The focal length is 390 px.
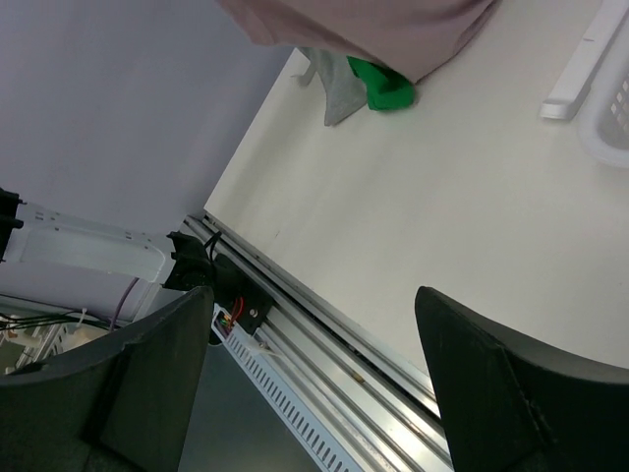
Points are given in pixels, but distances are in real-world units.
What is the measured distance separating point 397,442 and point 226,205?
57.0 cm

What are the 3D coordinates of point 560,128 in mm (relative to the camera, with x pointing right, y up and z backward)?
(267, 123, -419)

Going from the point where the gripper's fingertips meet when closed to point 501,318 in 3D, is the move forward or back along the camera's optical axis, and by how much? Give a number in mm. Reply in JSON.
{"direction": "forward", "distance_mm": 243}

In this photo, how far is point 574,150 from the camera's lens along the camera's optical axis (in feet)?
1.319

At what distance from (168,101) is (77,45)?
17.6cm

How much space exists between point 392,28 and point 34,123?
626 mm

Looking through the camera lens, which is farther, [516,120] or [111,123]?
[111,123]

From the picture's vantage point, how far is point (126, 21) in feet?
2.279

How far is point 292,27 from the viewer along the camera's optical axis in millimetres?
442

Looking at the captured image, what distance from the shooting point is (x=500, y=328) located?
95 mm

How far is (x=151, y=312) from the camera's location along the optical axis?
859 mm

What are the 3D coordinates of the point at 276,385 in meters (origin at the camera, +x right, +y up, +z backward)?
(-0.060, -0.209, -0.552)

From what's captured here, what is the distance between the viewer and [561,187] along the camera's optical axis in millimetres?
398

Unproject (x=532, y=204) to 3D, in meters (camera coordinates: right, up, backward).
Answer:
(0.230, 0.039, -0.411)

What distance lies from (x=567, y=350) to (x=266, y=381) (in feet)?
1.281

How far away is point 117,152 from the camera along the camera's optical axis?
768mm

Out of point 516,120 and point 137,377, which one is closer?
point 137,377

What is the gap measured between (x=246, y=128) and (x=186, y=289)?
48.0cm

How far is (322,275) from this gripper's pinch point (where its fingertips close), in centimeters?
42.2

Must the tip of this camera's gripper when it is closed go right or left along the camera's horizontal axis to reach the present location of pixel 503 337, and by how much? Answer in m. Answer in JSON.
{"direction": "right", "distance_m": 0.045}

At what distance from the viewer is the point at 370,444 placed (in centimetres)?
43.3

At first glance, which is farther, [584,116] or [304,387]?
[304,387]

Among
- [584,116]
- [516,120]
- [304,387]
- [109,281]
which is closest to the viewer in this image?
[584,116]

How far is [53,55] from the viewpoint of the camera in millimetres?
651

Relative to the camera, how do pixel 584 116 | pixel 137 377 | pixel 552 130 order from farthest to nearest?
pixel 552 130 → pixel 584 116 → pixel 137 377

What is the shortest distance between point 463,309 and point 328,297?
0.441 m

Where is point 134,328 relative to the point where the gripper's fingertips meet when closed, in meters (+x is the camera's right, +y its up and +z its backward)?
(-0.045, -0.003, 0.051)
